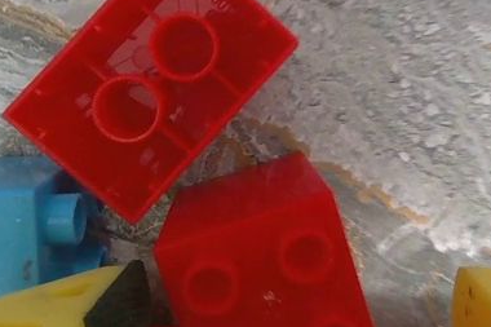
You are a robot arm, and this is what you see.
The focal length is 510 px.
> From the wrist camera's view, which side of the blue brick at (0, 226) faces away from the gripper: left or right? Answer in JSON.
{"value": "left"}
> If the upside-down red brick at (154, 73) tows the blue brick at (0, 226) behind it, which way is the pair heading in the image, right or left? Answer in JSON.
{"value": "right"}
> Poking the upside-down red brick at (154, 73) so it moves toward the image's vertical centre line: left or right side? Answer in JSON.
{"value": "left"}
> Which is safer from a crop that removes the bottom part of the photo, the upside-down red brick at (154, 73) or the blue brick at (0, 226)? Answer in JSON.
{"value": "the upside-down red brick"}
